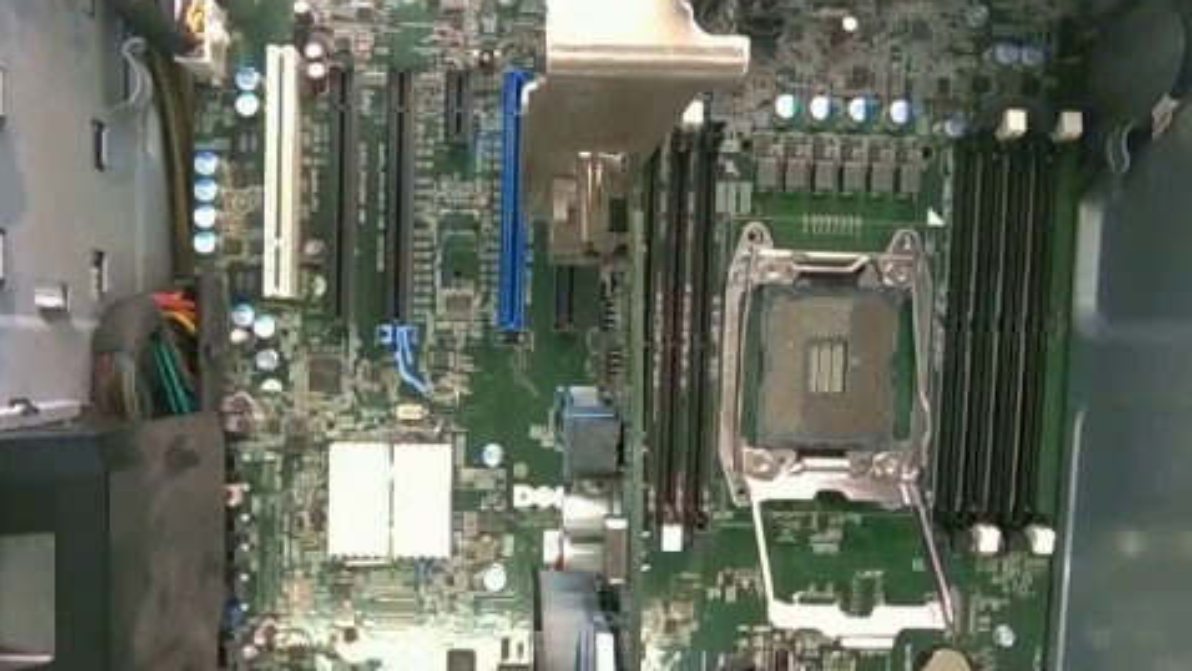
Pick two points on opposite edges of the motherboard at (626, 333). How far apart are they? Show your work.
Physical size ≈ 30.4 cm
Opposite edges: (230, 333), (1066, 333)
Size in pixels = 1066 - 230 = 836 px
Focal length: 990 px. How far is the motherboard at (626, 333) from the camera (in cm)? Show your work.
Depth = focal length * physical size / size in pixels = 990 * 30.4 / 836 = 36.0 cm
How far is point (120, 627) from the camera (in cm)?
25.4
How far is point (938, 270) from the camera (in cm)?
35.8
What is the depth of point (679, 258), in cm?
35.4
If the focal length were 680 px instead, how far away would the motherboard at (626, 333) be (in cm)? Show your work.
Depth = focal length * physical size / size in pixels = 680 * 30.4 / 836 = 24.7 cm
